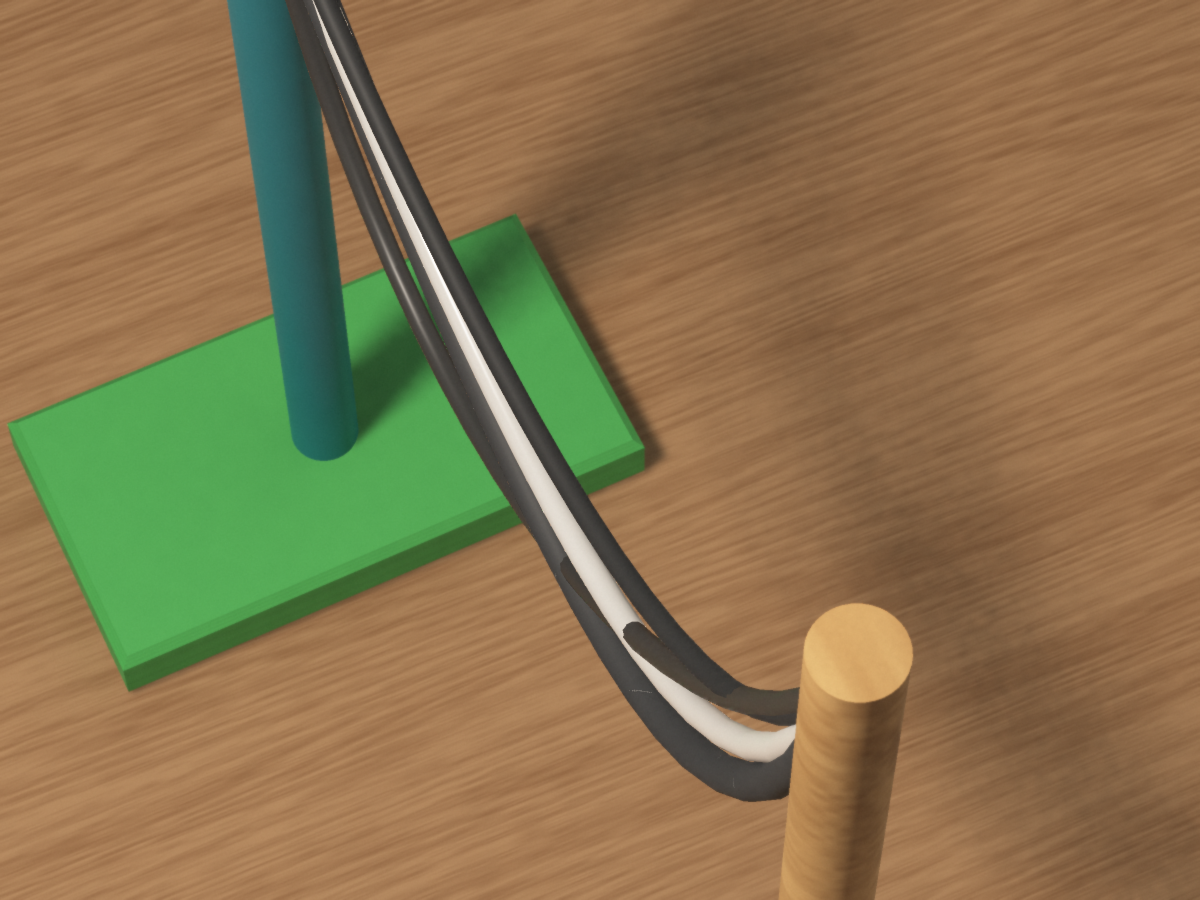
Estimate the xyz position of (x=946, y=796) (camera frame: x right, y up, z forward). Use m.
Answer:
(0.075, -0.075, 0.877)

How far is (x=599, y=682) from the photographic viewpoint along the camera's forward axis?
2.920 ft

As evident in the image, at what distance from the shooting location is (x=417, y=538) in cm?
89.1

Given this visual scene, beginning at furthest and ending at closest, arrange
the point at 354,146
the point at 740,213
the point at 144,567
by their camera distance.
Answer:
the point at 740,213, the point at 144,567, the point at 354,146

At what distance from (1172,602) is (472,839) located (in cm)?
16.4

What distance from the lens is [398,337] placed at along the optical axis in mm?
913

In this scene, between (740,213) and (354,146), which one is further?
(740,213)

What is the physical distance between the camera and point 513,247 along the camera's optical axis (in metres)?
0.924

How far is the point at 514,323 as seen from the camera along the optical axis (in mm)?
915

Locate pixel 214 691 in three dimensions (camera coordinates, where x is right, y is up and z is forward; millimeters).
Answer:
(-84, -53, 889)

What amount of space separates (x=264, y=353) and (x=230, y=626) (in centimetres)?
6.6

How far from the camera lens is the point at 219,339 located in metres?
0.913

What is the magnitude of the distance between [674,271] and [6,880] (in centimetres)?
20.8

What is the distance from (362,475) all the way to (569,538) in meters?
0.222

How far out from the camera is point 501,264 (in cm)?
92.2

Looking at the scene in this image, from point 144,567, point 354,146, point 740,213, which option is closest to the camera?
point 354,146

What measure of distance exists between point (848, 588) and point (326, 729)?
0.119 meters

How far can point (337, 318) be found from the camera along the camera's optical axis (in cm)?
84.9

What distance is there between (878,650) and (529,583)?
1.219 ft

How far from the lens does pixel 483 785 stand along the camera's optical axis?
0.879m

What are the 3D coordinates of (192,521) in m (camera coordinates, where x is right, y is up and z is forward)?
(-0.089, -0.016, 0.892)
